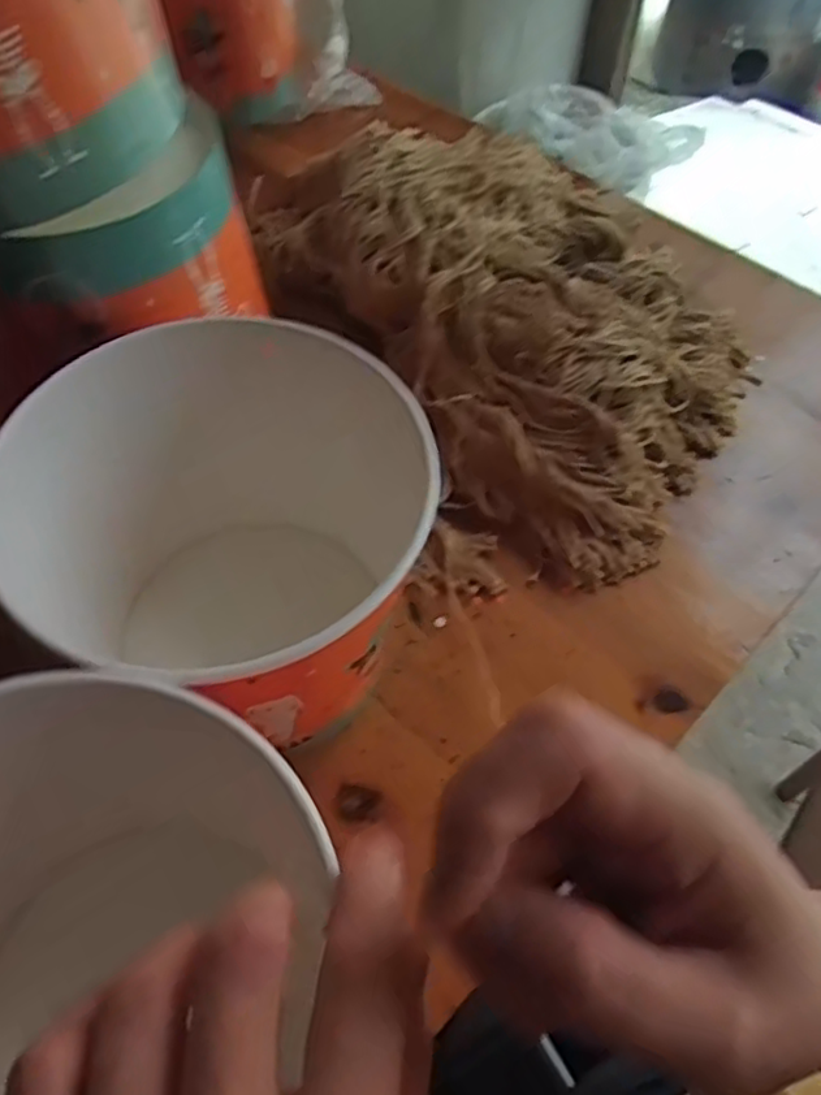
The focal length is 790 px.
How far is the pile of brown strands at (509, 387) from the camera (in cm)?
49.7
